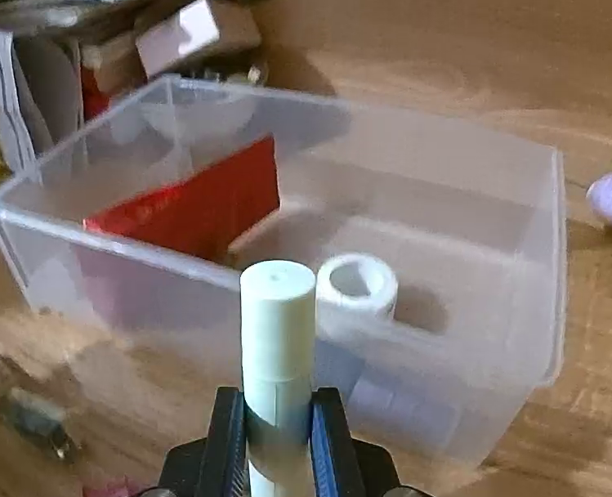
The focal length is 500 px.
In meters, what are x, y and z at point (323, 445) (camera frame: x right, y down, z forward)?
(0.004, 0.038, 0.093)

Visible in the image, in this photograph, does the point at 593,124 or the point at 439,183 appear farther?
the point at 593,124

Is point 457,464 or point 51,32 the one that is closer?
point 457,464

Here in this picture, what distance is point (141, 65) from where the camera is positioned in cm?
37.7

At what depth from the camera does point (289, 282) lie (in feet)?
0.330

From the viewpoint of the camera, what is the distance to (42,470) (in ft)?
0.611

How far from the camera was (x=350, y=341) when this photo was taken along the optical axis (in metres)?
0.165

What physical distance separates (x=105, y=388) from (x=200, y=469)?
0.526 feet

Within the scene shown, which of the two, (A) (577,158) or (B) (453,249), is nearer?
(B) (453,249)

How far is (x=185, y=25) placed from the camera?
0.338 meters

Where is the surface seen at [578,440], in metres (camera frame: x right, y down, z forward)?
(0.127, 0.085, 0.196)

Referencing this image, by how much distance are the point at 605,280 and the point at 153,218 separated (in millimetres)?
266

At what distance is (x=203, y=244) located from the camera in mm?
269

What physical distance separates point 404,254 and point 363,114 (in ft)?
0.280

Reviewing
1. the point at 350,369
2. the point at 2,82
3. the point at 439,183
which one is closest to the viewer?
the point at 350,369

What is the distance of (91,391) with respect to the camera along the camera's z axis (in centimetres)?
22.2

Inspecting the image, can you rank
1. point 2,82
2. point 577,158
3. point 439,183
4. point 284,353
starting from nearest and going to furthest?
1. point 284,353
2. point 439,183
3. point 2,82
4. point 577,158

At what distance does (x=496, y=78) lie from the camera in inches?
13.50

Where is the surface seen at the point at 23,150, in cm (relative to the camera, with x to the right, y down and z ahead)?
(-22.3, -8.1, 35.2)

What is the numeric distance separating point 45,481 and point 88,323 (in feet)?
0.309

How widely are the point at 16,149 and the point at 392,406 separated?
0.350 metres

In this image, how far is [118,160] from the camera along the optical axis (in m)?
0.295

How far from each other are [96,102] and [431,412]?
33.9cm
